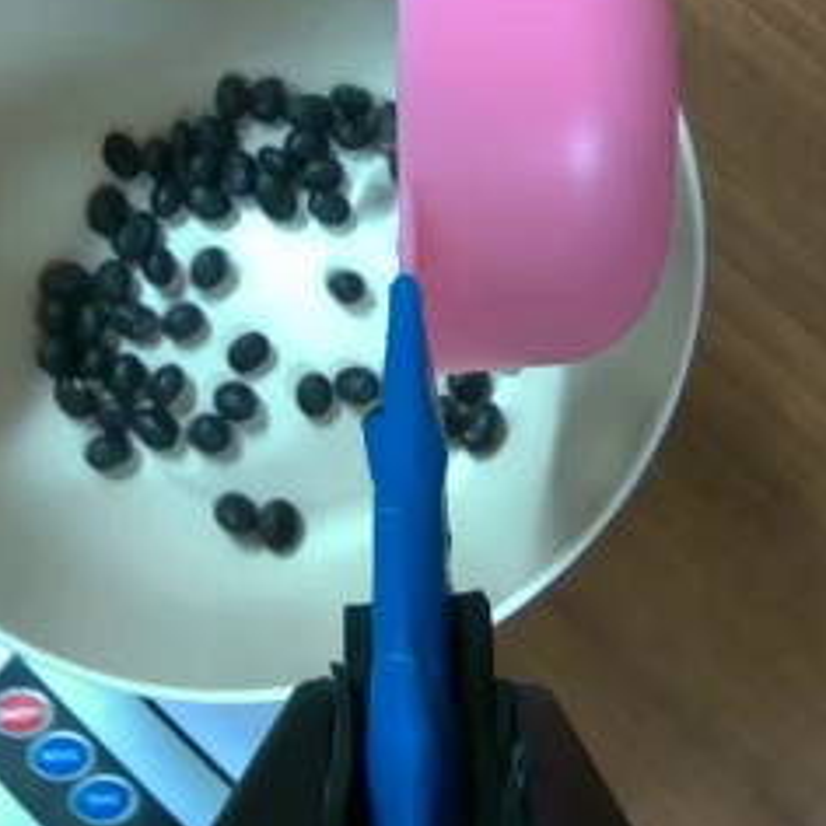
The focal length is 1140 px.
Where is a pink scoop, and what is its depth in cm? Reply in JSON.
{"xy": [537, 85], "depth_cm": 13.2}
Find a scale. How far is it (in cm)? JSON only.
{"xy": [57, 778], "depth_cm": 26.3}
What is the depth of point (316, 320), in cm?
27.1
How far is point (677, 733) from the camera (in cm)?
28.3
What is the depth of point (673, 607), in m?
0.290
